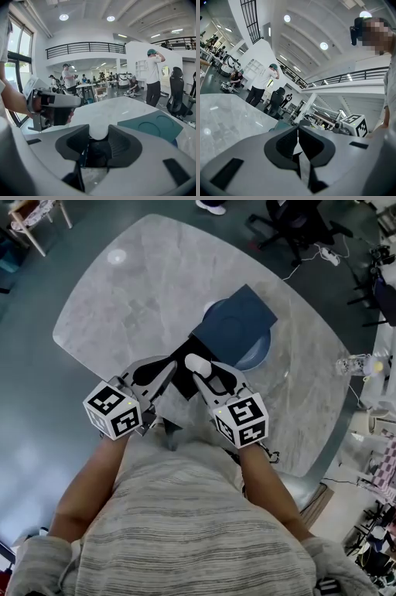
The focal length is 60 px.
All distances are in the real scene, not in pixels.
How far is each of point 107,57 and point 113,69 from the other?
1.43m

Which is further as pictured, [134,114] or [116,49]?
[116,49]

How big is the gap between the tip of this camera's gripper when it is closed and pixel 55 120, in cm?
13.2

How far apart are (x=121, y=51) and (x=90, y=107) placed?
5494 mm

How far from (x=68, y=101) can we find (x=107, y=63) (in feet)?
18.79

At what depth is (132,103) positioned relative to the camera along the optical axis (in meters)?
0.51

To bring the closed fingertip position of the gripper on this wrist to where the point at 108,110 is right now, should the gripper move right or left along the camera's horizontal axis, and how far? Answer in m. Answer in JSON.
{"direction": "right", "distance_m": 0.094}

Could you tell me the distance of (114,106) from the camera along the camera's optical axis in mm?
521

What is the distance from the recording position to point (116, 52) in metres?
3.72

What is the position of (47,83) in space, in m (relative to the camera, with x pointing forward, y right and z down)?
(3.056, -3.366, -0.925)

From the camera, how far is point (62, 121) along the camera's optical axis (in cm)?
15.2

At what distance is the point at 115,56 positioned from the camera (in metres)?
3.73

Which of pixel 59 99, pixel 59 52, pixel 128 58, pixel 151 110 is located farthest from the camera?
pixel 128 58

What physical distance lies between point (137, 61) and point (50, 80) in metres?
6.26

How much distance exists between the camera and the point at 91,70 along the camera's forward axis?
16.521ft

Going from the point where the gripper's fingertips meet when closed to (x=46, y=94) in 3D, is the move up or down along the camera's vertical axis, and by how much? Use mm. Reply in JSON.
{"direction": "up", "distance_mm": 59}

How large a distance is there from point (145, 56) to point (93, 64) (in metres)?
4.06

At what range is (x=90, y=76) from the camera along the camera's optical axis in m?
5.07

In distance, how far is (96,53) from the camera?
3419 millimetres

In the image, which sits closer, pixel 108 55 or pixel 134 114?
pixel 134 114

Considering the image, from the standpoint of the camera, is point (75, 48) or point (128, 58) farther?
point (128, 58)

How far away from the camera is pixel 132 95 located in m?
2.32

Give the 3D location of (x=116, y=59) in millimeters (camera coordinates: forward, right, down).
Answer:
(3824, 1457, -2988)

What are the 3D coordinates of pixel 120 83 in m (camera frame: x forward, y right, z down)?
(3.554, 1.492, -0.917)

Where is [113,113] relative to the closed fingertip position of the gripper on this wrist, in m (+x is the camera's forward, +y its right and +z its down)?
(0.314, 0.121, 0.072)

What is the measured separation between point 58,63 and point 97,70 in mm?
3180

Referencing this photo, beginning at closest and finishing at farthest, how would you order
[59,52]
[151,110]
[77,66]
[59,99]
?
[59,99], [151,110], [59,52], [77,66]
